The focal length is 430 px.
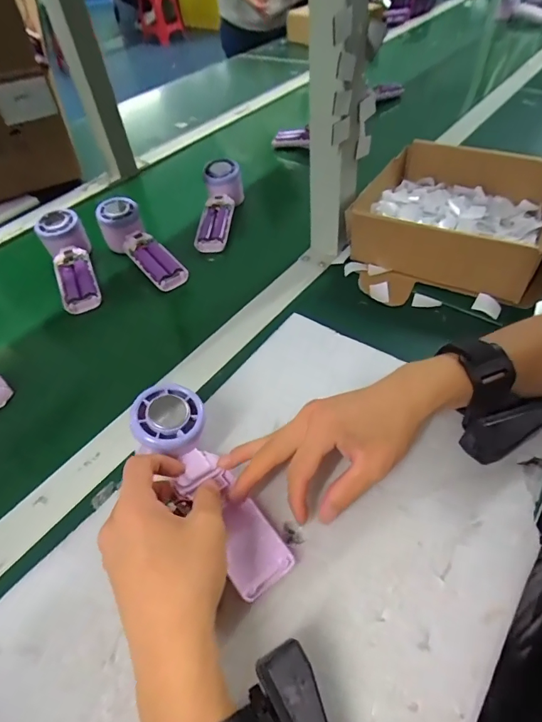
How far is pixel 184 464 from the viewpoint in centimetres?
32.2

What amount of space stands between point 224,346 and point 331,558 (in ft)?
0.795

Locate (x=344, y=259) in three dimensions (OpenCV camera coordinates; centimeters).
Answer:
(9.3, -12.9, 54.2)

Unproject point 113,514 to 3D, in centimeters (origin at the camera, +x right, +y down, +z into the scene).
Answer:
(-9.8, 9.6, 26.7)

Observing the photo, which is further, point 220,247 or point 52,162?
point 52,162

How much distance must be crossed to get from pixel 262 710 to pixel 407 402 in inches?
7.99

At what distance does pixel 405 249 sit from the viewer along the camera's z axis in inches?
19.02

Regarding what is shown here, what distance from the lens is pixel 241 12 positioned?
1.366m

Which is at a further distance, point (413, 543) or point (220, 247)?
point (220, 247)

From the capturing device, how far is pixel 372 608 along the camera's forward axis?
281 mm

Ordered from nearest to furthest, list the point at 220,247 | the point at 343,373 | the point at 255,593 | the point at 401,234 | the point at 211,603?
the point at 211,603
the point at 255,593
the point at 343,373
the point at 401,234
the point at 220,247

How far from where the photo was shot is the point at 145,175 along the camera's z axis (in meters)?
0.773

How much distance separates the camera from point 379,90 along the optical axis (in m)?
0.856

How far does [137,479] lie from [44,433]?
379mm

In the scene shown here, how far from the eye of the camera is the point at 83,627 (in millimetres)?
287

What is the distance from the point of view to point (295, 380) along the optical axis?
41.1 centimetres

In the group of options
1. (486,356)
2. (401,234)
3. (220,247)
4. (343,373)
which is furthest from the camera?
(220,247)

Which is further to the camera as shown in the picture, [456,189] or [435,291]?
[456,189]

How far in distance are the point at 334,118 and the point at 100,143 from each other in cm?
47.3

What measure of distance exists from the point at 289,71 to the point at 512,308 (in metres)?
0.938

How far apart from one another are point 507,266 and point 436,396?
210 millimetres

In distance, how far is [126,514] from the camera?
10.26 inches

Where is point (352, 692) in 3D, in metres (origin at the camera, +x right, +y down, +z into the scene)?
(0.048, 0.198, 0.254)
